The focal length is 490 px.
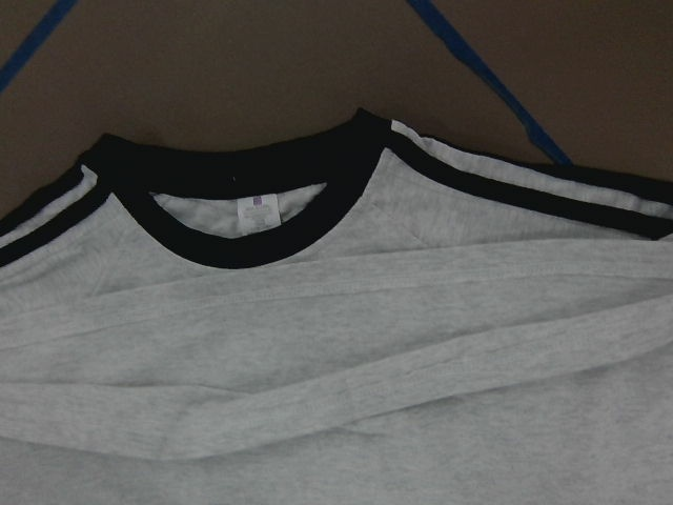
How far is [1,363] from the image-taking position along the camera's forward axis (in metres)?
0.24

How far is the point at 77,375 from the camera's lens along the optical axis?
9.33 inches

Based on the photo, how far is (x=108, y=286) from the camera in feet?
0.78

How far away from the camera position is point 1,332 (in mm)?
241

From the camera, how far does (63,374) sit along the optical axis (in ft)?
0.78
